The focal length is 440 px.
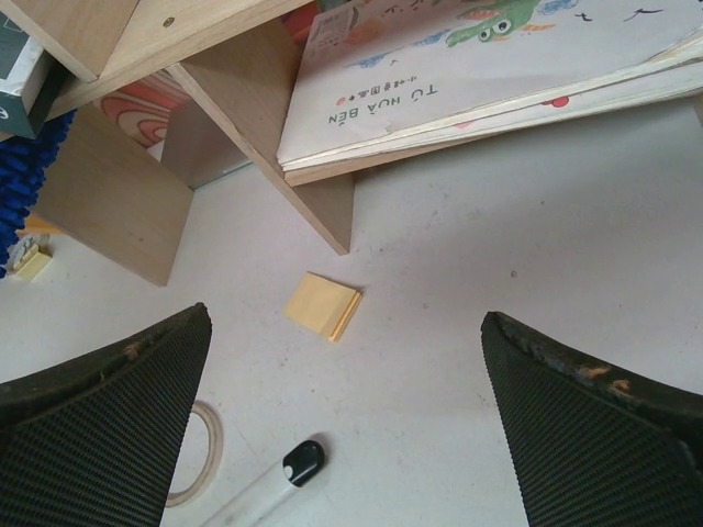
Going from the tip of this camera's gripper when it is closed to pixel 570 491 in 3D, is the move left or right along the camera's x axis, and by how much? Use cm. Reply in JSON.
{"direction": "right", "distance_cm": 4.8}

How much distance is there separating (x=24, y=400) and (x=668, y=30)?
316mm

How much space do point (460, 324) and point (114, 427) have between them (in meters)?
0.30

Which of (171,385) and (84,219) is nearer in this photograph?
(171,385)

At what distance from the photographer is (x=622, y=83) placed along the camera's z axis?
0.791ft

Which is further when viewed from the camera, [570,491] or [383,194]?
[383,194]

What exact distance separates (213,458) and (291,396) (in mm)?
92

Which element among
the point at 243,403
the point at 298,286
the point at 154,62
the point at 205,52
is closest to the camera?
the point at 154,62

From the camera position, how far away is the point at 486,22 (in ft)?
0.99

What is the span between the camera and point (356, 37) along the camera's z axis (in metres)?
0.37

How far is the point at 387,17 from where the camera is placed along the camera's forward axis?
0.36 metres

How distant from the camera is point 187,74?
0.26 m

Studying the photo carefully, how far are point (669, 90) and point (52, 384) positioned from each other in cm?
30.0

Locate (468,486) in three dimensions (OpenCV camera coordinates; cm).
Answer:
(8.3, 15.3, 30.2)

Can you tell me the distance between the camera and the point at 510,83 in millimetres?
269

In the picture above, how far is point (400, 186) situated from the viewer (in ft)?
1.49

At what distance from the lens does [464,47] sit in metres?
0.30

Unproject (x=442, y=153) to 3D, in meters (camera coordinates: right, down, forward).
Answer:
(0.095, -0.120, 0.451)

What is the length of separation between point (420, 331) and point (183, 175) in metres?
0.43

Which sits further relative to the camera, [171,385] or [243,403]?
[243,403]

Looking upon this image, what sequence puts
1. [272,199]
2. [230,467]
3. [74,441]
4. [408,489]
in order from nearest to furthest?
[74,441] → [408,489] → [230,467] → [272,199]

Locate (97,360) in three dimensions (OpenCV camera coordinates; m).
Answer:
(-0.055, 0.020, 0.094)

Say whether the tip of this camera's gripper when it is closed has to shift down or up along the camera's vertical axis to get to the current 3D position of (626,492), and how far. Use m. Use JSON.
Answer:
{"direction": "down", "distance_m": 0.021}

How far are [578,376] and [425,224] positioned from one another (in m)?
0.34

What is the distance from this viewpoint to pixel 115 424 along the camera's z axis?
0.09m

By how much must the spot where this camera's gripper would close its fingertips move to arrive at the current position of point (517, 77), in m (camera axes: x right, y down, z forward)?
(0.106, -0.136, 0.119)

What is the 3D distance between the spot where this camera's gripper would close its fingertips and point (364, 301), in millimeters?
260
